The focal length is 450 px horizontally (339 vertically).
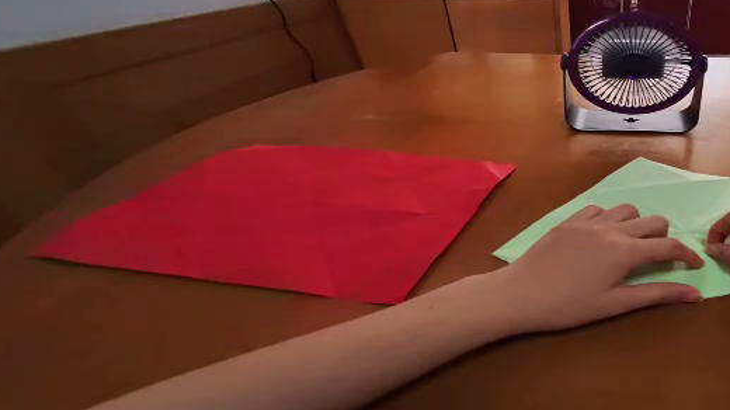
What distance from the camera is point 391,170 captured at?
485 mm

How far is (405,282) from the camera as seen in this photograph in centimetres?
34.7

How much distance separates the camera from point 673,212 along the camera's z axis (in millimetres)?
312

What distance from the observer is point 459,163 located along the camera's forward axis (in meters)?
0.468

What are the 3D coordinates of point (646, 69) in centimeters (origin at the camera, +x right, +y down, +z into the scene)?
(28.1, -19.8, 42.0)

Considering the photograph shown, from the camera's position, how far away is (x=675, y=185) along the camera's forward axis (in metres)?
0.337

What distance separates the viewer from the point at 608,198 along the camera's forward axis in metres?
0.355

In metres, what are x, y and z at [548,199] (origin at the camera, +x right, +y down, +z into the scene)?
(0.144, 0.000, 0.385)

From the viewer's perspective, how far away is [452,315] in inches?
9.85

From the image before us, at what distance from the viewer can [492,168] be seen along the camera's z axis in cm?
44.4

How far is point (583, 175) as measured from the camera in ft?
1.344
